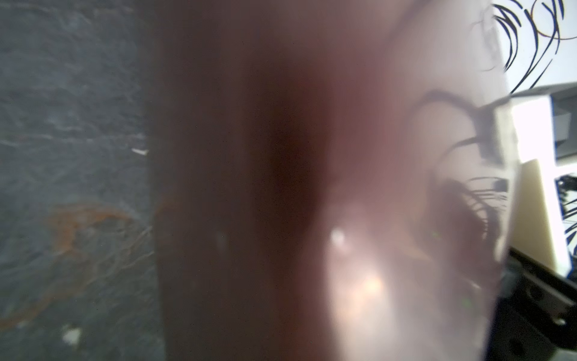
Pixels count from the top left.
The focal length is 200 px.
The depth at the spot at pixel (519, 82) is 0.449 m.
Taking depth into account, the spot at pixel (519, 82) and the spot at pixel (86, 143) are 0.725 m apart.
The distance between the lens and the spot at pixel (167, 53) is 0.078 m.
The real-world distance between the spot at pixel (167, 53) and the spot at pixel (505, 277) is approximately 0.175 m.
Of the spot at pixel (505, 277) and the spot at pixel (105, 139), the shallower in depth is the spot at pixel (105, 139).
